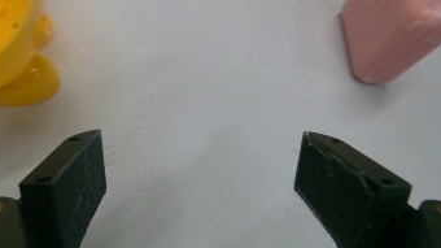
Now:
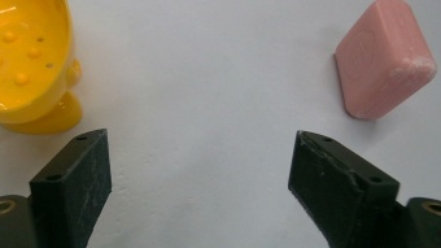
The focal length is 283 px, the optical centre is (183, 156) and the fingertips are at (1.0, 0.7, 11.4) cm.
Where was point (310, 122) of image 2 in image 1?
[315, 89]
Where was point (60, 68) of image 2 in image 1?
[23, 21]
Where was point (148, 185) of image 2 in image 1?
[137, 160]
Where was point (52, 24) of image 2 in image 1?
out of view
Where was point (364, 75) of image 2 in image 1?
[375, 33]
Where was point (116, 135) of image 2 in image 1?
[100, 107]
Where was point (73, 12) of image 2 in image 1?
out of view
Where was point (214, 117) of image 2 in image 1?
[209, 84]
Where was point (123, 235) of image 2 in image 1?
[110, 216]
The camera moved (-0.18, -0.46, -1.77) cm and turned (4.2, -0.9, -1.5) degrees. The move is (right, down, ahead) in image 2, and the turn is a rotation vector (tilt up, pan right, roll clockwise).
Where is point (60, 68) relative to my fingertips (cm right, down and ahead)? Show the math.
Match in image 1: (23, 21)
Lens distortion: small
With the camera's turn undone = (23, 21) rotated by (-4.2, 0.9, 1.5) degrees = (37, 43)
Disparity in y = 43 − 68 = -25 px
Pixels from centre = 43 − 156 = -113 px
Depth = (focal length × move down − pixels from centre × move ahead) ÷ disparity = (283 × (-0.46) − (-113) × (-1.77)) ÷ (-25) = (-130.18 − 200.01) ÷ (-25) = -330.19 ÷ (-25) = 13.2 cm
Right of the camera = (x − centre x) × depth ÷ focal length = (60 − 183) × 13.2 ÷ 283 = -5.7 cm
Down from the camera = (y − centre y) × depth ÷ focal length = (68 − 156) × 13.2 ÷ 283 = -4.1 cm
Offset = (right, down, depth) − fingertips = (-5.7, -4.1, 13.2) − (1.0, 0.7, 11.4) = (-6.7, -4.8, 1.8) cm
Would the fingertips close on that exact spot? no
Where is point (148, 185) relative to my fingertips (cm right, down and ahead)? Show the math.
Match in image 1: (137, 160)
Lens distortion: small
With the camera's turn undone = (137, 160) rotated by (-4.2, 0.9, 1.5) degrees = (141, 180)
Disparity in x = 141 − 148 = -7 px, too small to triangulate
Depth ≈ 16.4 cm
Right of the camera = (x − centre x) × depth ÷ focal length = (148 − 183) × 16.4 ÷ 283 = -2.0 cm
Down from the camera = (y − centre y) × depth ÷ focal length = (185 − 156) × 16.4 ÷ 283 = 1.7 cm
Offset = (right, down, depth) − fingertips = (-2.0, 1.7, 16.4) − (1.0, 0.7, 11.4) = (-3.0, 1.0, 5.0) cm
Would the fingertips close on that exact spot? no
